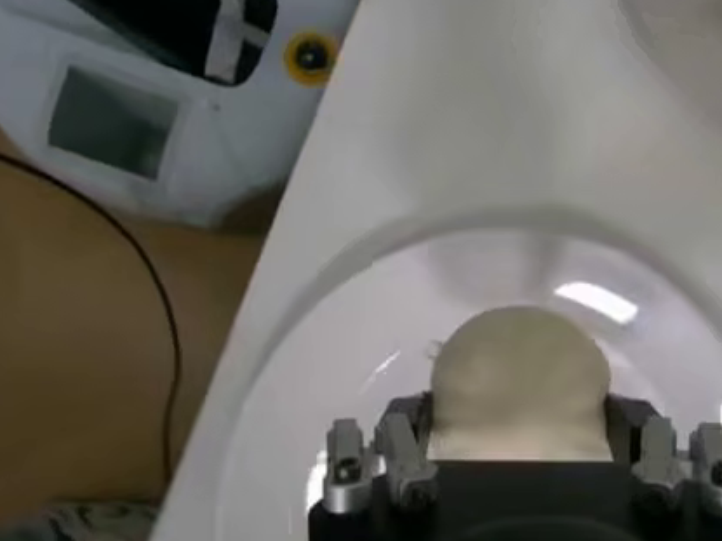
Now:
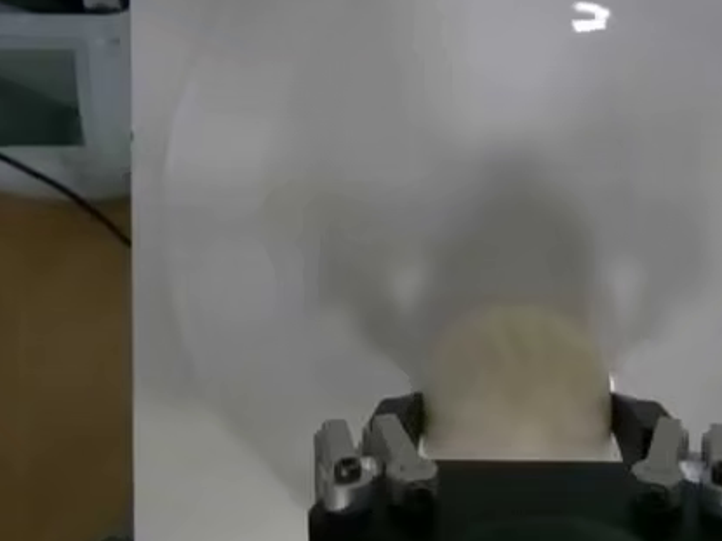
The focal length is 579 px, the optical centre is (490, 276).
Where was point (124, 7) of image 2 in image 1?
[235, 84]
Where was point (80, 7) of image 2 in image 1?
[200, 72]
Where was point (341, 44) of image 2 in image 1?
[401, 331]
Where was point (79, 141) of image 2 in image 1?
[151, 176]
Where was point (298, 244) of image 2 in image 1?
[317, 461]
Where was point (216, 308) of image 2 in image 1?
[241, 492]
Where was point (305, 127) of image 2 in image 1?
[354, 381]
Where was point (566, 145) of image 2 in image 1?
hidden
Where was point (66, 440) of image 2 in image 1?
[17, 413]
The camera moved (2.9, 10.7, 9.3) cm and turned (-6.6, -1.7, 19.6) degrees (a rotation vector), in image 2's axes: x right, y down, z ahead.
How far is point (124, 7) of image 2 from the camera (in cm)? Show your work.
Same point in image 1: (235, 84)
Lens distortion: small
With the camera's turn undone = (235, 84) rotated by (6.6, 1.7, -19.6) degrees = (184, 110)
Shift in y = 110 - 7 = 103 px
Pixels from centre = 110 - 276 = -166 px
Depth = (focal length × move down - pixels from centre × move ahead) / shift = (579 × 10.7 - (-166) × 9.3) / 103 = (6195.3 - (-1543.8)) / 103 = 7739.1 / 103 = 75.1 cm
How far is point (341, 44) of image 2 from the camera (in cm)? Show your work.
Same point in image 1: (401, 331)
Lens distortion: small
With the camera's turn undone = (401, 331) rotated by (6.6, 1.7, -19.6) degrees = (431, 289)
Shift in y = 289 - 44 = 245 px
Pixels from centre = 289 - 276 = 13 px
Depth = (focal length × move down - pixels from centre × move ahead) / shift = (579 × 10.7 - 13 × 9.3) / 245 = (6195.3 - 120.9) / 245 = 6074.4 / 245 = 24.8 cm
